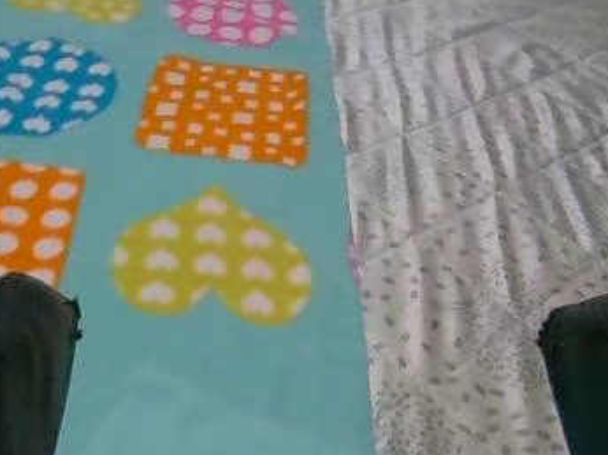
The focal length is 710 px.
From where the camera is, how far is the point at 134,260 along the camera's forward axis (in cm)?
44.7

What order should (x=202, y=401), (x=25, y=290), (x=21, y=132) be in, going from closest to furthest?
(x=25, y=290), (x=202, y=401), (x=21, y=132)

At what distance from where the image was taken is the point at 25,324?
8.1 centimetres

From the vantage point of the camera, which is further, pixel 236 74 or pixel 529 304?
pixel 236 74

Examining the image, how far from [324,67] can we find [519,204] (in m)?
0.219

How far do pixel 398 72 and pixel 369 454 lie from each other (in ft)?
1.404

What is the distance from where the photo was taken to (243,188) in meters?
0.519

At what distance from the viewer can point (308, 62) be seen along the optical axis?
0.676m

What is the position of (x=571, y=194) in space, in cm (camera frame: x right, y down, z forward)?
(21.6, -2.6, 60.3)

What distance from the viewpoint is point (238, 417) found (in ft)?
1.218

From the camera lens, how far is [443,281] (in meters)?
0.495

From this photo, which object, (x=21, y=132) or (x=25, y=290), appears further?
(x=21, y=132)

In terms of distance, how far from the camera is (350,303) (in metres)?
0.454

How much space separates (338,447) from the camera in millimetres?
371

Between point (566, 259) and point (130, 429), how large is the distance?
1.125 feet

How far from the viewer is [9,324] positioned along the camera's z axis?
0.079 metres

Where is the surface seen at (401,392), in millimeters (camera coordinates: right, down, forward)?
(56, 96, 415)

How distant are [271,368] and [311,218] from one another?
13.8 cm

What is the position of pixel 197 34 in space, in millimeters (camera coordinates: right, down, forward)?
(-100, -179, 680)

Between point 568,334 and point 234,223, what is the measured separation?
399mm

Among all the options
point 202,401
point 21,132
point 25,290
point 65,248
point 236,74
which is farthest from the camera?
point 236,74

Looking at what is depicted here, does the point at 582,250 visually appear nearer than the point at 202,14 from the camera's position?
Yes

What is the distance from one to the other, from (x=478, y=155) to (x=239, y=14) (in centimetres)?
27.6
